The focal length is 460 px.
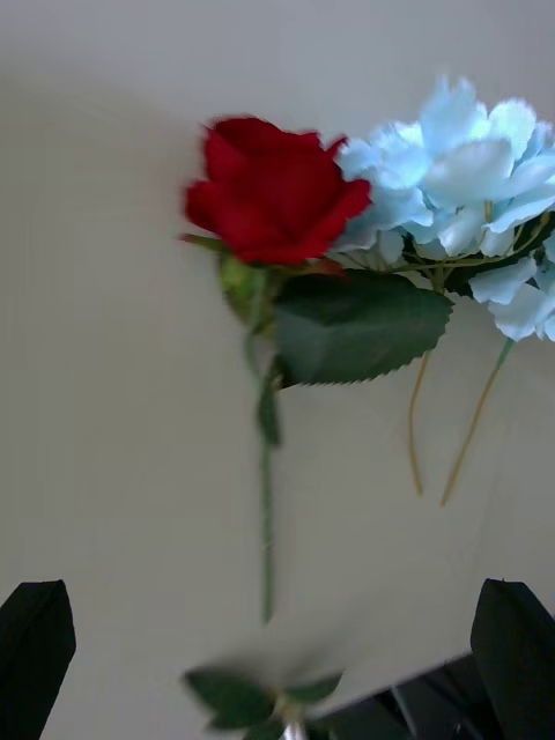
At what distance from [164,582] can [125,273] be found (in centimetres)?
20.0

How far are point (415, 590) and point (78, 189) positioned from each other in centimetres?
41.8

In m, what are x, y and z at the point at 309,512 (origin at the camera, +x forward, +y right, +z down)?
(0.333, 0.025, 0.105)

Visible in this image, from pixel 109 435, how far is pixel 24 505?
58 mm

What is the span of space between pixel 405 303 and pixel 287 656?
306 millimetres

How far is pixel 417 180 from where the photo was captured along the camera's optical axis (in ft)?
0.685

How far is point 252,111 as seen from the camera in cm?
23.8

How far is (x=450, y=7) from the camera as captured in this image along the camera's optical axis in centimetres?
27.0

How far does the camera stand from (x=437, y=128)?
20.2 cm

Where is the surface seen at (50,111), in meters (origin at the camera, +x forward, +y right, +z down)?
(0.202, -0.101, -0.117)

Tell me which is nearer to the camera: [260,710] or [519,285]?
[519,285]

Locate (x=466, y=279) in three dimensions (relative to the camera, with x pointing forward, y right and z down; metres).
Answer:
(0.261, 0.111, -0.053)

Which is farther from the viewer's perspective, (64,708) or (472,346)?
(472,346)

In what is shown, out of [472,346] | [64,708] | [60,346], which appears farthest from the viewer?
[472,346]

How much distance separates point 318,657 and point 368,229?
354mm

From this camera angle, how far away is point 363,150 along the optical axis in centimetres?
21.6

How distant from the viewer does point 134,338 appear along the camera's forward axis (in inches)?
9.65

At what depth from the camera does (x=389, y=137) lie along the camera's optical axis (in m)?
0.215

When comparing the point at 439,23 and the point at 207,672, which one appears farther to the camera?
the point at 207,672

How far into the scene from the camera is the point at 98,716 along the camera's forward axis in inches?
11.98

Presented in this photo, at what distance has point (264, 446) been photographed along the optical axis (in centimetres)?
30.0

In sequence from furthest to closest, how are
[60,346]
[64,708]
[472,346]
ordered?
1. [472,346]
2. [64,708]
3. [60,346]

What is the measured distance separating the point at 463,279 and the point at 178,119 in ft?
0.580
